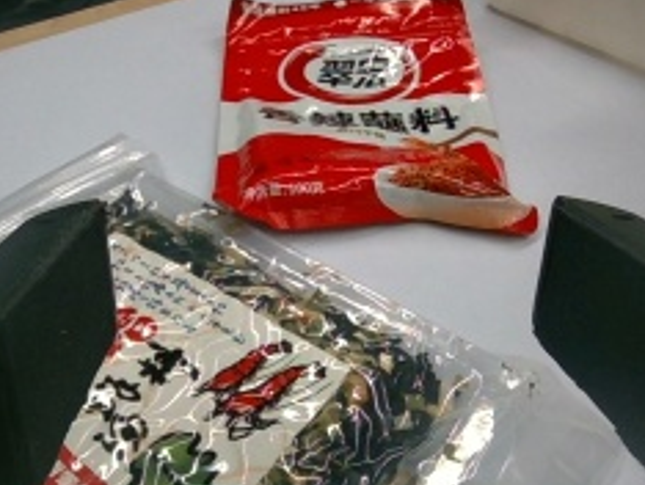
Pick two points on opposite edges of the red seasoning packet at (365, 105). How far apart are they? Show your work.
Actual span ≈ 15.5 cm
Endpoints: (220, 102), (488, 109)
Span in pixels = √((488 - 220)² + (109 - 102)²) = 268 px
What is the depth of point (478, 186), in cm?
27.2
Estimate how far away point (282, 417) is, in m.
0.195
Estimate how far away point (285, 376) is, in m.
0.207
